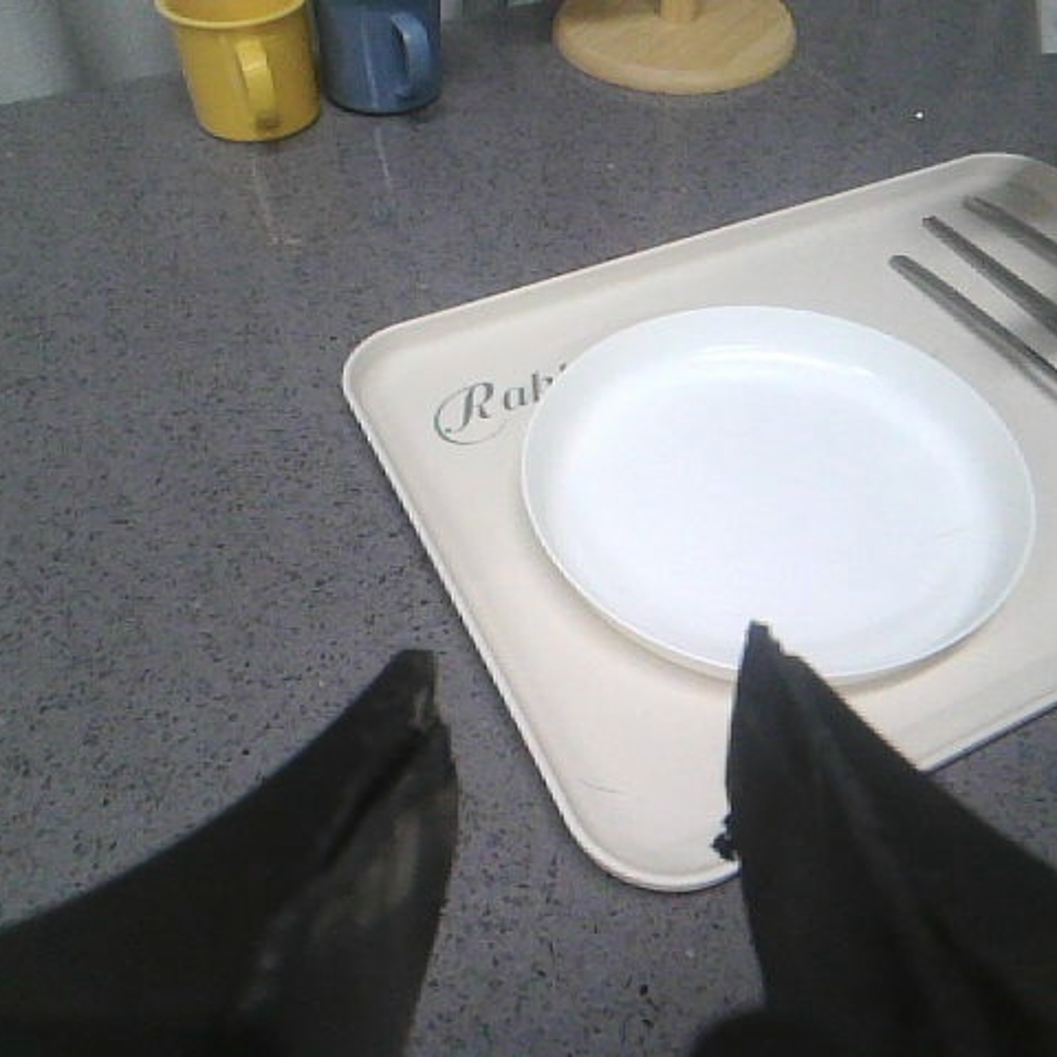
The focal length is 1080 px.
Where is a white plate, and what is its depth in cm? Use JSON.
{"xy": [780, 467], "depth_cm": 41.5}
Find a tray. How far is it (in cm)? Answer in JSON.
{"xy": [624, 727], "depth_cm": 33.9}
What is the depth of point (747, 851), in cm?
11.7
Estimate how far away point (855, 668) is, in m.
0.349
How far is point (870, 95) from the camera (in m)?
0.624
